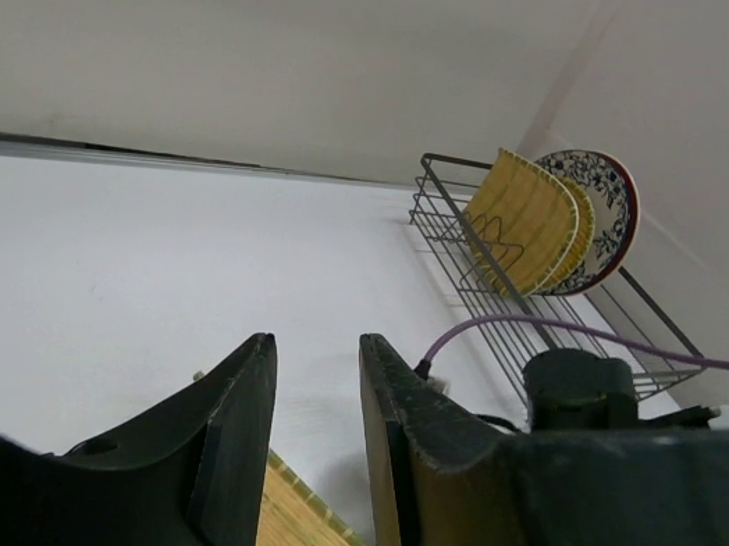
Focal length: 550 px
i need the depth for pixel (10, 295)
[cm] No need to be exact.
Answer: Roughly 48 centimetres from the viewpoint.
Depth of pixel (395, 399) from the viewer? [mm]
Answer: Estimated at 95 millimetres.
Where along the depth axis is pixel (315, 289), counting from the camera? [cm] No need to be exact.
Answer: It's roughly 65 centimetres from the lens.
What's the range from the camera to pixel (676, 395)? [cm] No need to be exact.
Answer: Approximately 84 centimetres.
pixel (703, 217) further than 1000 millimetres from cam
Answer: No
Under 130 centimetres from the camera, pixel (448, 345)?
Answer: Yes
